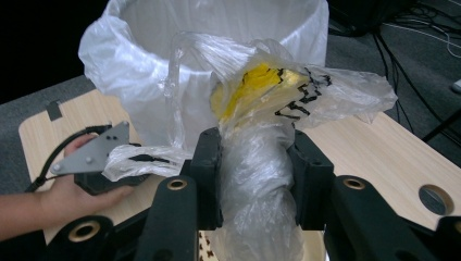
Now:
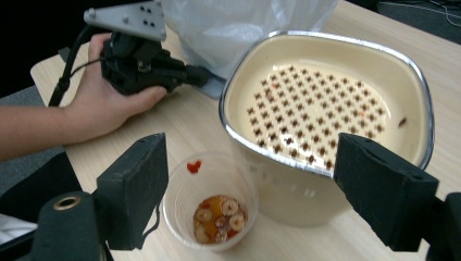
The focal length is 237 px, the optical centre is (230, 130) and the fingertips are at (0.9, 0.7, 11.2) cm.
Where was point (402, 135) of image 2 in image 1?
out of view
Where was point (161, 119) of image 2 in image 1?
[132, 201]
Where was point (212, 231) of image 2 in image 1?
out of view
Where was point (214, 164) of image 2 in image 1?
out of view
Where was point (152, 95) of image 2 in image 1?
[120, 194]
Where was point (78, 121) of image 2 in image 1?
[52, 214]
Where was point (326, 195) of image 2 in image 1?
out of view
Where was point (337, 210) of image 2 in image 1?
out of view
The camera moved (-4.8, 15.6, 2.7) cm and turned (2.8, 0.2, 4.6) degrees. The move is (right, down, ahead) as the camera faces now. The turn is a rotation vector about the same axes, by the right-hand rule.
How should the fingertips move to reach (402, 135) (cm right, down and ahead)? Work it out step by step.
Same point in image 1: out of view, so can't triangulate
Depth by eye ≈ 17.4 cm
Right of the camera ≈ 12.8 cm
Down from the camera ≈ 0.4 cm
From the fingertips = (right, down, depth) - fingertips = (12.8, 0.4, 17.4) - (0.9, 0.7, 11.2) = (11.9, -0.3, 6.2) cm
Between the fingers? no
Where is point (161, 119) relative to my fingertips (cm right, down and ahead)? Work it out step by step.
Same point in image 1: (132, 201)
Lens distortion: small
Corrected for the turn = (132, 201) rotated by (-2.8, -0.2, -4.6) degrees = (136, 222)
Parallax in y = 222 - 119 = 103 px
Pixels from centre = 222 - 130 = 92 px
Depth = (focal length * move down - pixels from centre * move ahead) / parallax = (237 * 15.6 - 92 * 2.7) / 103 = (3697.2 - 248.4) / 103 = 3448.8 / 103 = 33.5 cm
Right of the camera = (x - centre x) * depth / focal length = (161 - 230) * 33.5 / 237 = -9.8 cm
Down from the camera = (y - centre y) * depth / focal length = (119 - 130) * 33.5 / 237 = -1.6 cm
From the fingertips = (right, down, depth) - fingertips = (-9.8, -1.6, 33.5) - (0.9, 0.7, 11.2) = (-10.7, -2.3, 22.3) cm
Between the fingers? no
